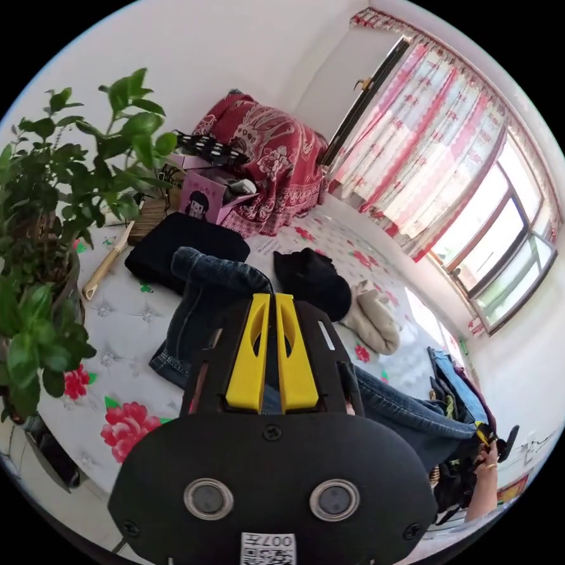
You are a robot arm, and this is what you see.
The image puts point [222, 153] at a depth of 0.579 m.
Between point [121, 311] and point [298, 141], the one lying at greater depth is point [298, 141].
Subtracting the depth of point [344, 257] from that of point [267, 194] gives -0.438 m.
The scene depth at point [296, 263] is 0.697 m.
